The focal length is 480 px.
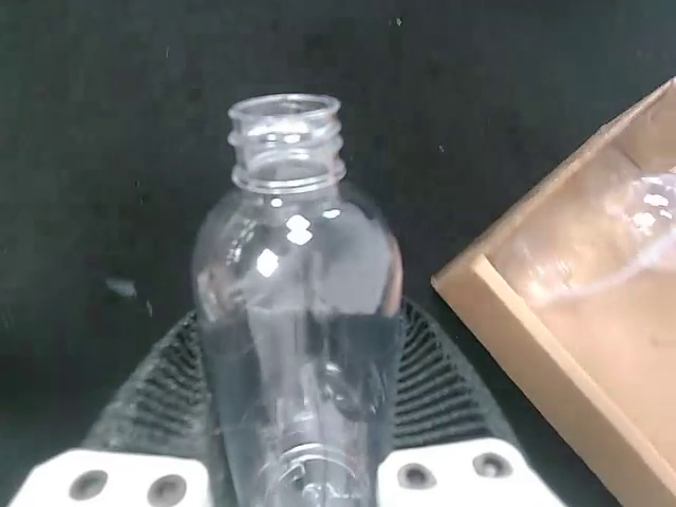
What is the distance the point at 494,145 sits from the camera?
26.7 centimetres

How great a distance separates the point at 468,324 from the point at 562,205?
0.088m

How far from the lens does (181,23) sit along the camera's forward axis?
0.853 ft

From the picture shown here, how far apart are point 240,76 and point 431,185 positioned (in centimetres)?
11.7

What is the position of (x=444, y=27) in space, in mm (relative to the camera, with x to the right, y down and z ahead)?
(66, -129, 283)

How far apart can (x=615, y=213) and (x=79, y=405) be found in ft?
0.931

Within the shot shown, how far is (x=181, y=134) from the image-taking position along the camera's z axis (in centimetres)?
24.4

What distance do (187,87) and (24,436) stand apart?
0.180 metres

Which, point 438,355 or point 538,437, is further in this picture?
point 538,437

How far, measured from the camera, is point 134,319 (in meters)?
0.221

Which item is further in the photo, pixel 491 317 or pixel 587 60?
pixel 587 60

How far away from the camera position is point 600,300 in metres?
0.251

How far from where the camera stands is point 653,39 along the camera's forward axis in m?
0.300

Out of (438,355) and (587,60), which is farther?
(587,60)

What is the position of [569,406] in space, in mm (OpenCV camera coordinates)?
(101, 68, 205)

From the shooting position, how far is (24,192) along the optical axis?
22.8 cm

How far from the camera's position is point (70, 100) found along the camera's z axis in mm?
241
